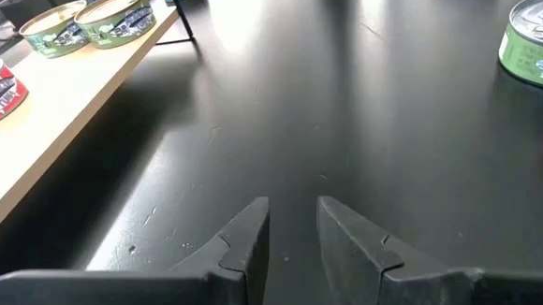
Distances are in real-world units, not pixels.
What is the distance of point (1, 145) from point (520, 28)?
439 mm

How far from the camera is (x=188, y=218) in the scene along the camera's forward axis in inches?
8.40

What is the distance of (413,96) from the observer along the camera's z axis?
0.802 feet

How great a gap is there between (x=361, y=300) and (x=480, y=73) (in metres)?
0.252

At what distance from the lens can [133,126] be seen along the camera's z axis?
31.3 cm

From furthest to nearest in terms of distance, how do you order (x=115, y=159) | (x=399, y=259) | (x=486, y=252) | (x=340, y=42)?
(x=340, y=42) → (x=115, y=159) → (x=486, y=252) → (x=399, y=259)

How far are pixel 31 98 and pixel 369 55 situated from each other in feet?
1.159

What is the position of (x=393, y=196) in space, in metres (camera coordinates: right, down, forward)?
(0.075, 0.027, 0.187)

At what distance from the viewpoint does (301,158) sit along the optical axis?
0.227m

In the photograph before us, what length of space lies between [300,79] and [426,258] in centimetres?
25.4

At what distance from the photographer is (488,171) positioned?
183mm

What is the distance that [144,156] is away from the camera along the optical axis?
27.3 cm

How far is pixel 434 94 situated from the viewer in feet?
0.786

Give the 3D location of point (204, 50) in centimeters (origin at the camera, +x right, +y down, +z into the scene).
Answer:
(-8.8, -13.3, 40.0)

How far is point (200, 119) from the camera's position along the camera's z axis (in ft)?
0.962

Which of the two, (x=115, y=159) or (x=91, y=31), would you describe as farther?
(x=91, y=31)

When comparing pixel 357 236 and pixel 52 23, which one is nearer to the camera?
pixel 357 236

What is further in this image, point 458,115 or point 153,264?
point 458,115

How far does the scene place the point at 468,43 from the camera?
0.278 m

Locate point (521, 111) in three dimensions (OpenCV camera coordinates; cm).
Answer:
(17.4, -2.8, 21.1)

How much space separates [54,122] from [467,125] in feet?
1.110

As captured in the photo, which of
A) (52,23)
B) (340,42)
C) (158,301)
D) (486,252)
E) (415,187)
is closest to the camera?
(158,301)

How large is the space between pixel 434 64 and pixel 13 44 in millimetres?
4601
